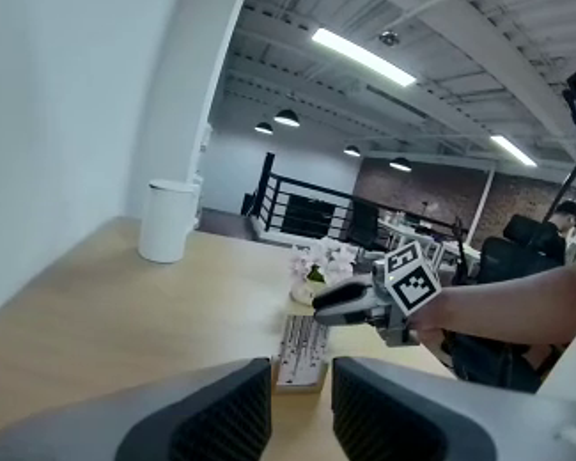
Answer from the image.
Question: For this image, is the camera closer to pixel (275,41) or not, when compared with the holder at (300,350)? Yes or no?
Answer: no

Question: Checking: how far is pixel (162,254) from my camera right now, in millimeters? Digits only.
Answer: 743

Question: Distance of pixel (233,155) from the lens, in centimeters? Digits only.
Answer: 450.0

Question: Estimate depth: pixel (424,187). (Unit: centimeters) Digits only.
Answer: 437.1

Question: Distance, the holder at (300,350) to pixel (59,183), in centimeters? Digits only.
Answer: 65.2

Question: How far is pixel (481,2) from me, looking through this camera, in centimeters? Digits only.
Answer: 152.4

